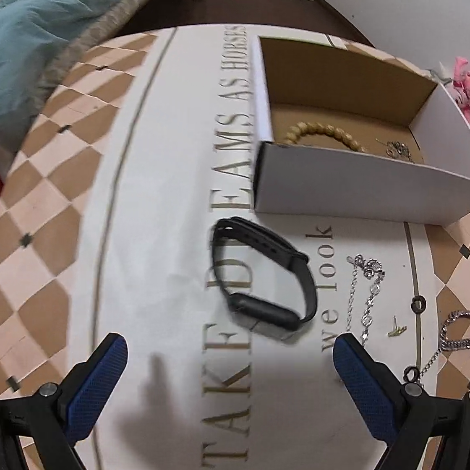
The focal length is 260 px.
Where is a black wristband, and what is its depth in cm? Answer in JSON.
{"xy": [237, 228], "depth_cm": 15.4}
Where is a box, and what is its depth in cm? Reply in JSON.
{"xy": [372, 97], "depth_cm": 17.5}
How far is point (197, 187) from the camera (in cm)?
17.6
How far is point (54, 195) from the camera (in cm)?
17.7
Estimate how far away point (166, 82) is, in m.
0.213
